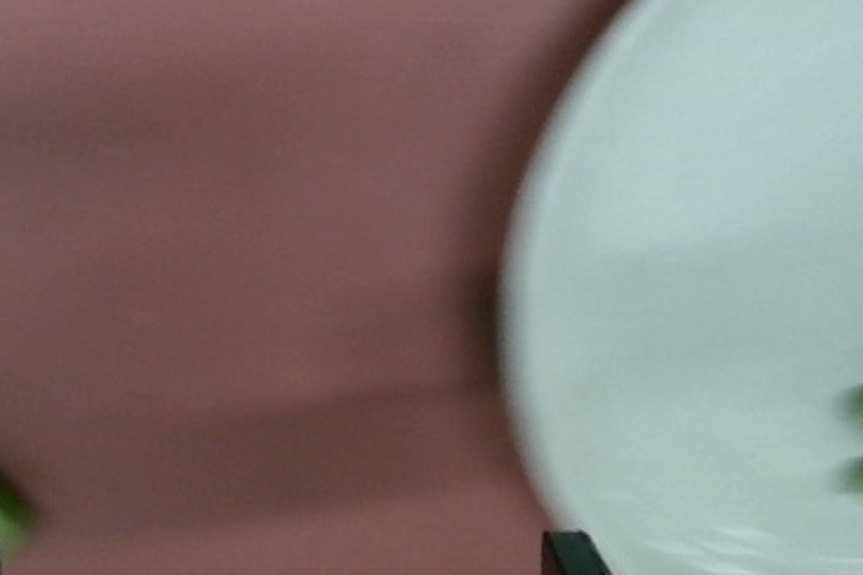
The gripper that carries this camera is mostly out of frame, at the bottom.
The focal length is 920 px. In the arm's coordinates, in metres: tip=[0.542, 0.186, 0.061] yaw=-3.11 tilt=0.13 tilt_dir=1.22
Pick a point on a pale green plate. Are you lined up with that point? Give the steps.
Pale green plate: pixel (800, 214)
Spot straight below the gripper: (298, 392)
Offset right in the picture: about 0.117 m
Offset up in the picture: about 0.045 m
Picture right, in the arm's axes = (cos(yaw), sin(yaw)) = (cos(-3.11), sin(-3.11)) = (-1.000, -0.032)
Picture up, in the arm's axes = (-sin(yaw), cos(yaw)) = (0.032, -1.000)
Move = offset right * picture right + offset up * picture up = 0.117 * (-1.000, -0.032) + 0.045 * (0.032, -1.000) = (-0.116, -0.049) m
New position = tip + move = (0.542, 0.186) + (-0.116, -0.049) = (0.426, 0.137) m
Length of the move = sqrt((-0.116)^2 + (-0.049)^2) = 0.126 m
Lined up (within 0.02 m)? 0.126 >= 0.02, so no
